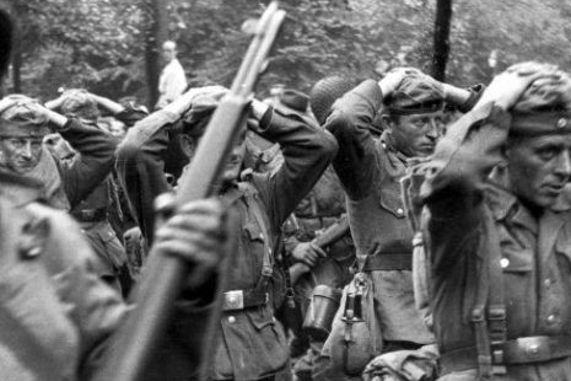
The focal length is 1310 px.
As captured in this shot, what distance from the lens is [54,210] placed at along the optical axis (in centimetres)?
302

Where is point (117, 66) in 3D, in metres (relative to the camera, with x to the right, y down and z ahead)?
(-2.96, -2.17, 23.28)

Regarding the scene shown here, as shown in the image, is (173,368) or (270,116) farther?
(270,116)

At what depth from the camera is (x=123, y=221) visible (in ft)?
34.6

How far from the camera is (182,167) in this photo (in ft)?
22.3

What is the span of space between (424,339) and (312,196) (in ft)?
10.8

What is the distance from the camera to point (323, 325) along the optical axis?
8.56 m

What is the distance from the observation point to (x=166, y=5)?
61.3 feet

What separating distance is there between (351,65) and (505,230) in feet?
49.5

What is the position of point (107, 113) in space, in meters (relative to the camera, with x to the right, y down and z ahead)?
(-1.59, -0.68, 11.79)

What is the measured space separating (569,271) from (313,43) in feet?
47.5

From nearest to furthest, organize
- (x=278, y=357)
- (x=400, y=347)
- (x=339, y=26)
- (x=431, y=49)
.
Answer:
(x=278, y=357)
(x=400, y=347)
(x=431, y=49)
(x=339, y=26)

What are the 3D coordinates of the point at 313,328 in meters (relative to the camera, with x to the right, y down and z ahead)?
(0.19, 0.91, 8.60)

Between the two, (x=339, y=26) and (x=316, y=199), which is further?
(x=339, y=26)

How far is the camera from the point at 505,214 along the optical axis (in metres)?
4.55

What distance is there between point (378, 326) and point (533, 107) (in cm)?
265

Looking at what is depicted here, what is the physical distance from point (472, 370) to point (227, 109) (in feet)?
6.61

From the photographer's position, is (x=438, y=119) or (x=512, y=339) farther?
(x=438, y=119)

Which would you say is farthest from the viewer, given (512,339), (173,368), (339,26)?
(339,26)

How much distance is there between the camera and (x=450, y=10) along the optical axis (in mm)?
11010

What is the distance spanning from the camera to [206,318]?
2854 millimetres

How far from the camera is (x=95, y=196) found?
9769 millimetres

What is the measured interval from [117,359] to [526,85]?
2.55 meters
